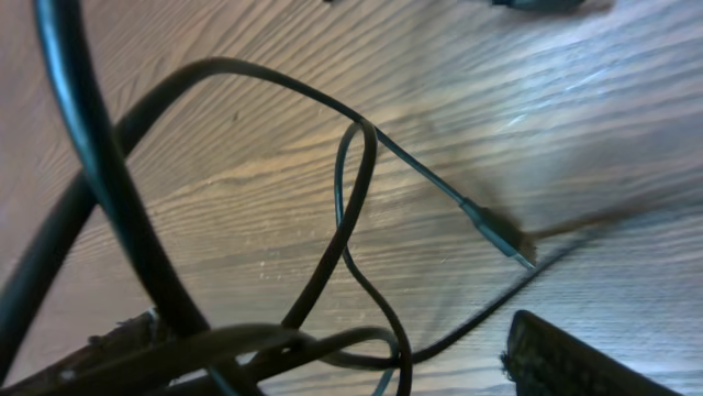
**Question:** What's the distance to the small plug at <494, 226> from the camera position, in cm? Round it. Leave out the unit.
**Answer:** 19

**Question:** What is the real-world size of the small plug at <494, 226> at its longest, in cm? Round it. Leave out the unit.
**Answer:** 5

